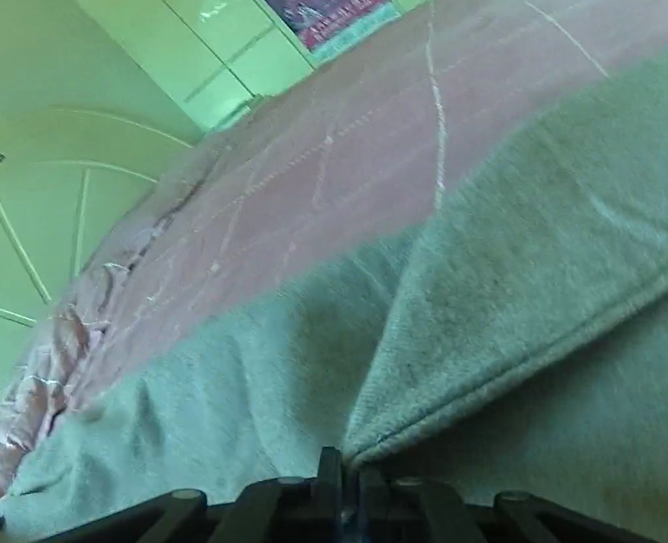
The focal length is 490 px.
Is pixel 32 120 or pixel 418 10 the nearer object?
pixel 418 10

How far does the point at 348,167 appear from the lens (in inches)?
19.29

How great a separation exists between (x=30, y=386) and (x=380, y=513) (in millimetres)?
794

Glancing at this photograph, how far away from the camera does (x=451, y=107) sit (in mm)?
434

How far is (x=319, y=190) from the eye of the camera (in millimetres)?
500

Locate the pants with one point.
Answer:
[589,268]

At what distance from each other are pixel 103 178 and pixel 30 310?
1.770 ft

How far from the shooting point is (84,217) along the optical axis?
1310 millimetres

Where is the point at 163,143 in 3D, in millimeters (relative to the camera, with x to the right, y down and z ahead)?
(-648, -508, 1759)

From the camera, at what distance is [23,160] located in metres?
1.197

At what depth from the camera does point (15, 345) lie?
38.59 inches

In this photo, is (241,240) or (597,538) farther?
(241,240)

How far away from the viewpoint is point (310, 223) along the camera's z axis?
0.450m

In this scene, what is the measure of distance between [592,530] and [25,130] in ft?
5.280

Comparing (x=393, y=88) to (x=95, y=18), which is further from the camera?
(x=95, y=18)

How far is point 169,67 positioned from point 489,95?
1836mm

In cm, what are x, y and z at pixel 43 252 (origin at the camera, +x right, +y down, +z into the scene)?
(-77.9, -7.8, 115.3)

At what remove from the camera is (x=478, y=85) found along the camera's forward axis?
0.431m
